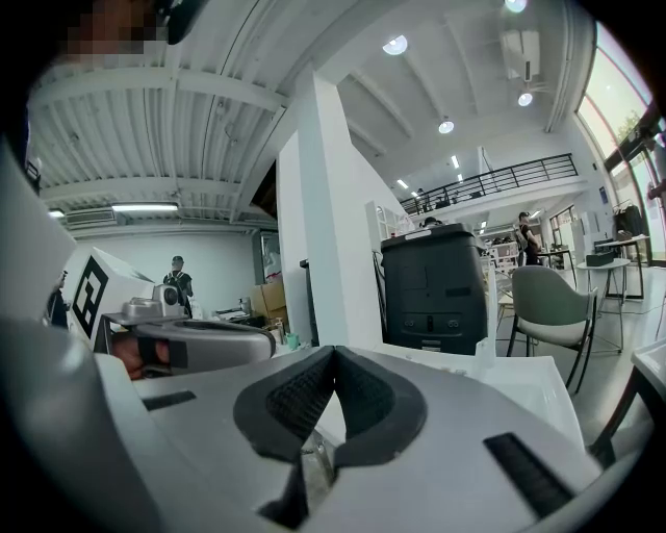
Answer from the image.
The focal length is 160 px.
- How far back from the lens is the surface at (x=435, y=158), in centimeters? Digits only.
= 422.7
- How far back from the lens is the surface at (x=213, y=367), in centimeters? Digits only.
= 8.5
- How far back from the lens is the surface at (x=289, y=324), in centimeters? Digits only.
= 148.1
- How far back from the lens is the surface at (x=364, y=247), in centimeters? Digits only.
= 72.3
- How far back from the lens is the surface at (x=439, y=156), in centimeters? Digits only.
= 411.6
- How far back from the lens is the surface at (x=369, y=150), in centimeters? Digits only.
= 455.4
